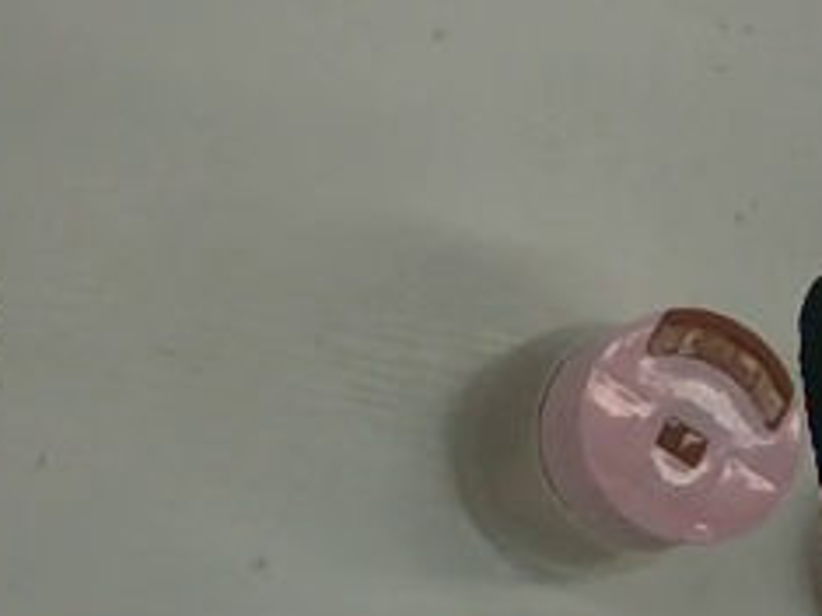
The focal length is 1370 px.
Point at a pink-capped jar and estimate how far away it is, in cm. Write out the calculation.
Location: (624, 442)
Edge pixels: (603, 329), (656, 550)
Size in pixels = √((656 − 603)² + (550 − 329)²) = 227 px
Real size ≈ 4.4 cm
Depth = focal length × real size ÷ size in pixels = 1370 × 4.4 ÷ 227 = 26.6 cm
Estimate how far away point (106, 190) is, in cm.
37.1
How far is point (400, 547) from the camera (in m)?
0.356
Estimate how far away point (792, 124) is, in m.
0.407
